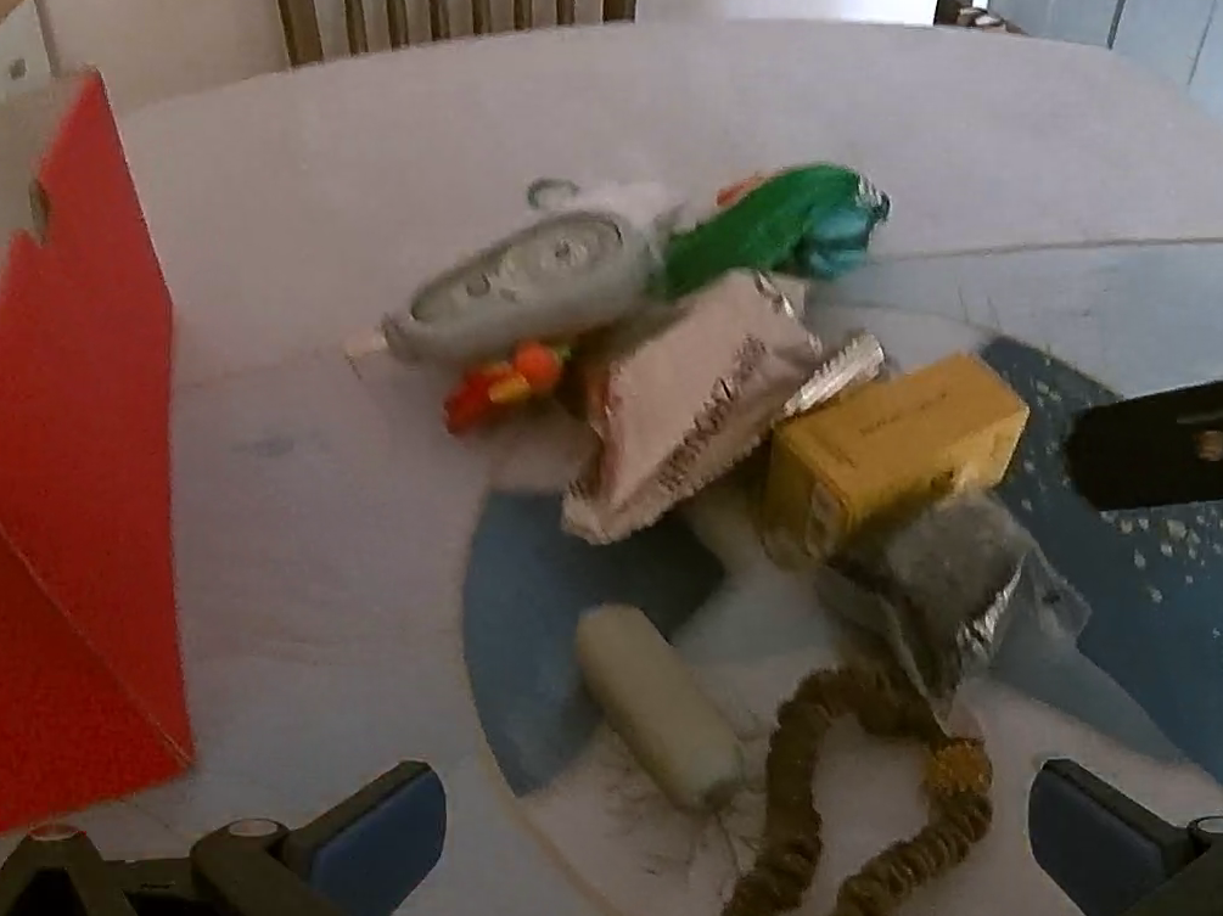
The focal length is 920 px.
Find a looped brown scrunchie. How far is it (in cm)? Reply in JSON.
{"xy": [847, 837], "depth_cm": 19.5}
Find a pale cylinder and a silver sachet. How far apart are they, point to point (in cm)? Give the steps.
Pale cylinder: pixel (661, 715), depth ≈ 18.8 cm
Silver sachet: pixel (689, 405), depth ≈ 22.9 cm
Offset across the image ≈ 7.1 cm
Depth offset = 22.9 − 18.8 = 4.1 cm
Straight-line distance = √(offset across the image² + depth offset²) = √(7.1² + 4.1²) = 8.2 cm
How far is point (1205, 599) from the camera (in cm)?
24.8
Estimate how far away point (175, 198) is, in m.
0.351
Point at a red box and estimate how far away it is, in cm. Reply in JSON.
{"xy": [56, 472], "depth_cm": 14.7}
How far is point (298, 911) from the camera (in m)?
0.076
